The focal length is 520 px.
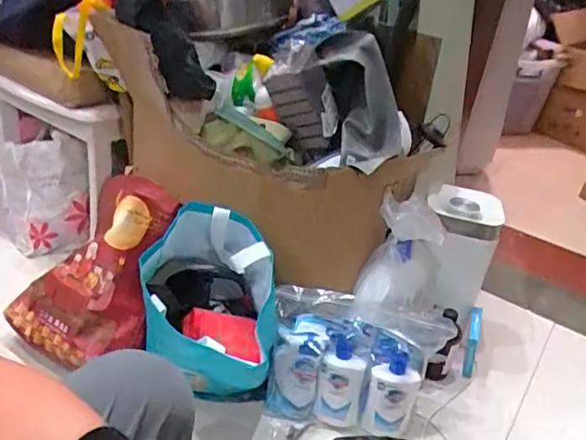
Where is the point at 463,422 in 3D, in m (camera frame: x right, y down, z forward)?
(0.353, 0.421, 1.075)

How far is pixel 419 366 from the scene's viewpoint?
38.60 inches

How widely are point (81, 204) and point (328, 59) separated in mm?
784

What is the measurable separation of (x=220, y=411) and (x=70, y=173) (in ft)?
2.515

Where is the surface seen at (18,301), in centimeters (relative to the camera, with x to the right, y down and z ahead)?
(-60.3, 17.9, 113.6)

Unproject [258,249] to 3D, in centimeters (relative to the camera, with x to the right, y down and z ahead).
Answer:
(-6.0, 5.3, 91.5)

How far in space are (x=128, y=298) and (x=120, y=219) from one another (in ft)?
0.524

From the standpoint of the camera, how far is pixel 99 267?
3.241ft

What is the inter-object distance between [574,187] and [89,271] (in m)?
2.196

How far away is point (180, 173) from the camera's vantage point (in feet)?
3.869

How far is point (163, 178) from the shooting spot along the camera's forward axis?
123.8 centimetres

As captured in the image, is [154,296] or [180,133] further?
[180,133]

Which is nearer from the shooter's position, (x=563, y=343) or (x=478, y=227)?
(x=478, y=227)

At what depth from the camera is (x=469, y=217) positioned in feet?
3.870

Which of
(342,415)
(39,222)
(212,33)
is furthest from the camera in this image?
(39,222)

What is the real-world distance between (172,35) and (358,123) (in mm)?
380

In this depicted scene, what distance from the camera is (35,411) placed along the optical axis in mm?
348

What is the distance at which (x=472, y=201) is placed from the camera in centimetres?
119.8

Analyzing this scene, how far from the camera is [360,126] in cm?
98.0

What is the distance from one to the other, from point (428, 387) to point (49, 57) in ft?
3.987

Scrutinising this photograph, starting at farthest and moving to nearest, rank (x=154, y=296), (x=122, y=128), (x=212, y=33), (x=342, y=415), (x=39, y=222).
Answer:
(x=39, y=222) → (x=122, y=128) → (x=212, y=33) → (x=342, y=415) → (x=154, y=296)

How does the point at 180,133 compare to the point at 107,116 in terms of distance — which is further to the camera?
the point at 107,116

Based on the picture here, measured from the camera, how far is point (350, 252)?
1026 millimetres
